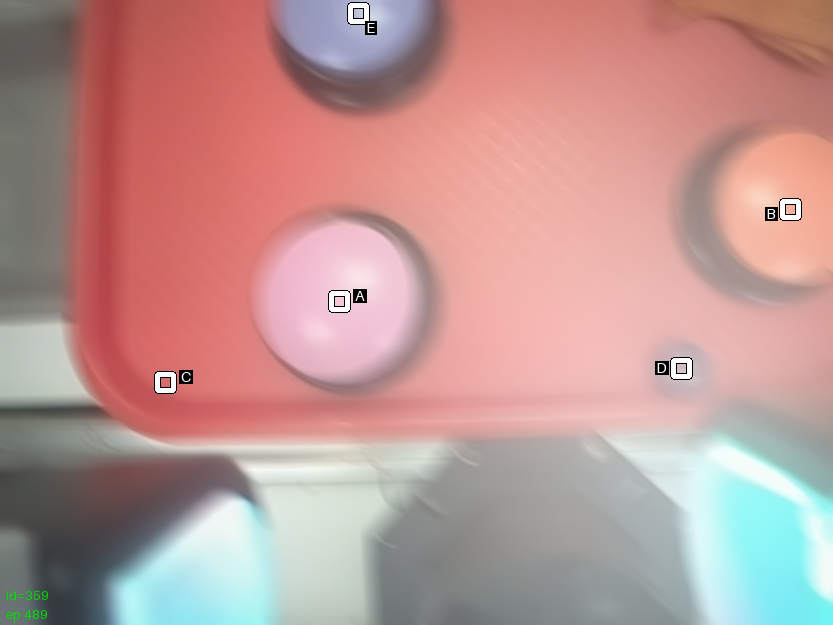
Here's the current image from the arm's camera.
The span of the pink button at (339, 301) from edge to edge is 65 millimeters.
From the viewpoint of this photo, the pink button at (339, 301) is 230 millimeters away.
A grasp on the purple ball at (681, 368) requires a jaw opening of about 26 millimeters.
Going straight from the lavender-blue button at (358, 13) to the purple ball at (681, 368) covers 213 millimeters.
